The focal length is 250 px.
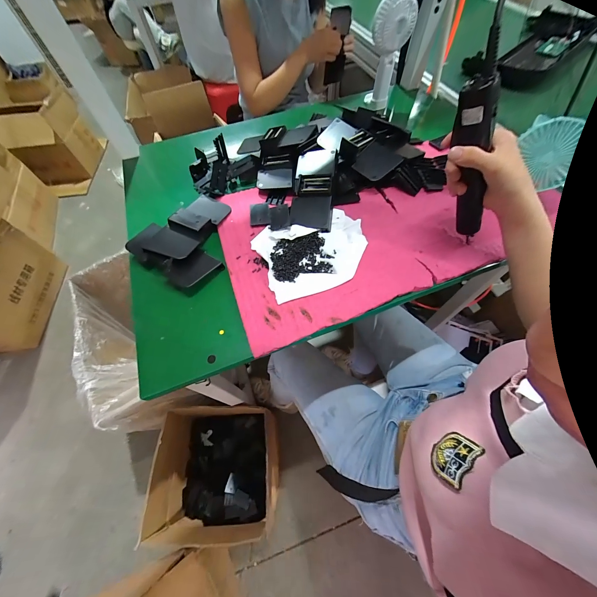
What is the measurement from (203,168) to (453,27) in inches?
25.18

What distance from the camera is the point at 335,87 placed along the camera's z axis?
73.0cm

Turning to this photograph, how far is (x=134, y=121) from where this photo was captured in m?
1.29

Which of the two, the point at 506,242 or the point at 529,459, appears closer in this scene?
the point at 529,459

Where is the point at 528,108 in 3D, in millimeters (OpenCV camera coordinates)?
(587, -483, 647)

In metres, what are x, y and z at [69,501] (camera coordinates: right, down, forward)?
(-0.829, 0.735, 0.916)

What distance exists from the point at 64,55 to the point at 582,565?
84.0 centimetres

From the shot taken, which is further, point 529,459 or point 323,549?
point 323,549

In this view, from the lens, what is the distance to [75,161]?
164.9 cm

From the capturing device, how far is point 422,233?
0.43 metres

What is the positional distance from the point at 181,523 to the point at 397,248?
1013 millimetres

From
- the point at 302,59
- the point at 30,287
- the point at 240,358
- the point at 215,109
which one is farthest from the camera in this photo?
the point at 215,109

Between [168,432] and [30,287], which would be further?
[30,287]

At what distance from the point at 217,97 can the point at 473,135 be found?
1585mm

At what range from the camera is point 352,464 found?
0.46 m

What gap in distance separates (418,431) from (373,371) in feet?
2.15

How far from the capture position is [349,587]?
0.76 m

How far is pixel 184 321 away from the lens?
384 mm

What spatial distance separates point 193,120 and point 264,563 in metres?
1.63

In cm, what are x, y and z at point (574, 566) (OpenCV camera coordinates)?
(13.2, 12.8, 12.1)

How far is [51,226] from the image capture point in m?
1.49

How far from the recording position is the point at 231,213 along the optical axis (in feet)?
1.56

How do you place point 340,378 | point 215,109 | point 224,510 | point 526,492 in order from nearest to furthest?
point 526,492, point 340,378, point 224,510, point 215,109
